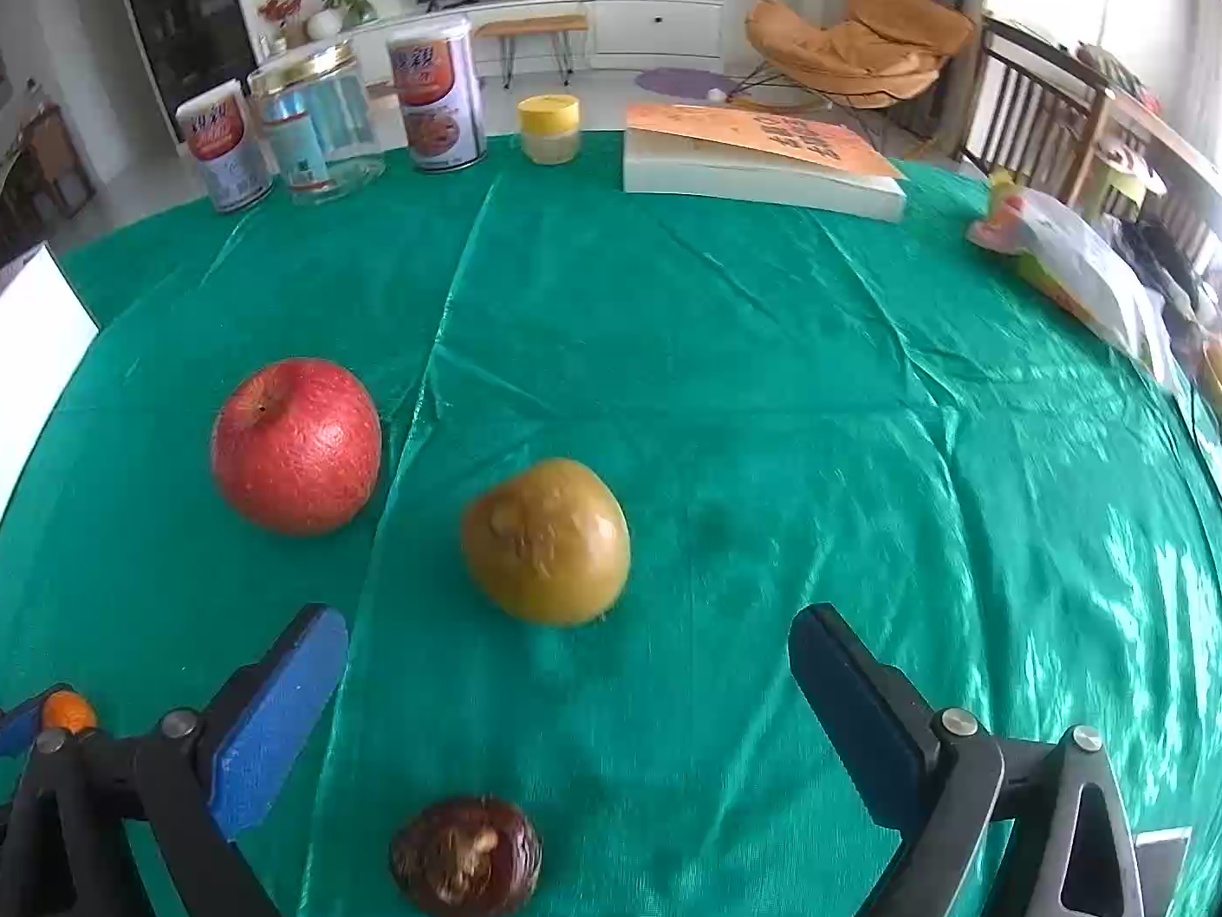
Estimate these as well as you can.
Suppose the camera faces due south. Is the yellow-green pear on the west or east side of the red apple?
West

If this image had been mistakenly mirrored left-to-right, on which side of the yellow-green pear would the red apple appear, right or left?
Right

